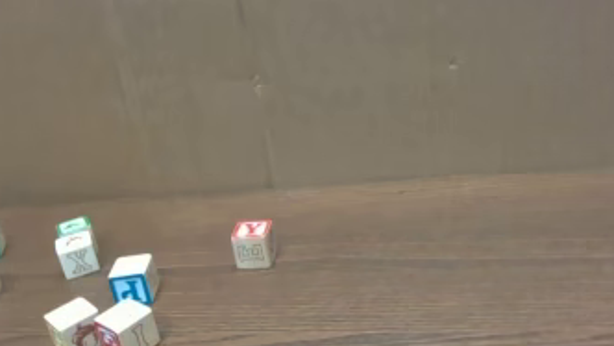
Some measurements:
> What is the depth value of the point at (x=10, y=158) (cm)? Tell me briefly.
The point at (x=10, y=158) sits 71.9 centimetres from the camera.
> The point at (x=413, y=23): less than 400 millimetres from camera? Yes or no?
no
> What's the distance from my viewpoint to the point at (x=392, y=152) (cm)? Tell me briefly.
Measured from the camera, the point at (x=392, y=152) is 62.6 centimetres away.
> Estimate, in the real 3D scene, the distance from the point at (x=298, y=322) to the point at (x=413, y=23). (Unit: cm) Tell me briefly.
The point at (x=413, y=23) lies at a distance from the point at (x=298, y=322) of about 30.6 centimetres.
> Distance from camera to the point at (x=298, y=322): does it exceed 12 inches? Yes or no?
yes
